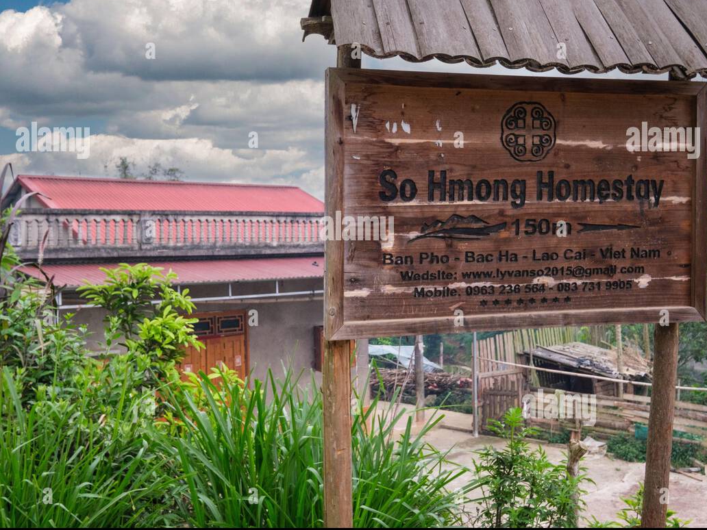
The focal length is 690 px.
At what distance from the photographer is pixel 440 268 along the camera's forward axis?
8.42ft

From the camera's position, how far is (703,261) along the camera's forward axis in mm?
2881

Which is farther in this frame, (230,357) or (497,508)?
(230,357)

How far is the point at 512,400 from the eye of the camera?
38.8ft

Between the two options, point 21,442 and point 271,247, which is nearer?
point 21,442

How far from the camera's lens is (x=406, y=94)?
8.12ft

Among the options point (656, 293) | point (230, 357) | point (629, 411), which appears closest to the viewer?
point (656, 293)

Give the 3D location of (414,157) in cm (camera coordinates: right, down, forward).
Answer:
(22, -39, 250)

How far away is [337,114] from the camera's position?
7.86 ft

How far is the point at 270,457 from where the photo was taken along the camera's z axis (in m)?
2.81

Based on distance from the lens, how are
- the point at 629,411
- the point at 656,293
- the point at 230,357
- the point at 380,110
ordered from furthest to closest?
the point at 629,411 > the point at 230,357 > the point at 656,293 > the point at 380,110

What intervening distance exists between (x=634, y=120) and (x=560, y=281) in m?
0.73

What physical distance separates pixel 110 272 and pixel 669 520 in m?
3.31

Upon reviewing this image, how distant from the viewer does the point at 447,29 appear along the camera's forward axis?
2.38 m

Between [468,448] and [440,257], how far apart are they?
8.66 meters

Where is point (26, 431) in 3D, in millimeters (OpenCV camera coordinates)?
(-1327, 674, 2821)

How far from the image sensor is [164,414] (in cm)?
378

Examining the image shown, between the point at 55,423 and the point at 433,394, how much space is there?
1279cm

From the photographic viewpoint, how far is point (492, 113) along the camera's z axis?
261 centimetres

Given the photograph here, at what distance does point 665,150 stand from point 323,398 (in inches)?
68.2

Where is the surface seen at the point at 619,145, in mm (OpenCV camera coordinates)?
(1067, -479, 2770)

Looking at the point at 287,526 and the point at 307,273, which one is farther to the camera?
the point at 307,273

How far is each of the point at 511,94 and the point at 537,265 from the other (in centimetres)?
67
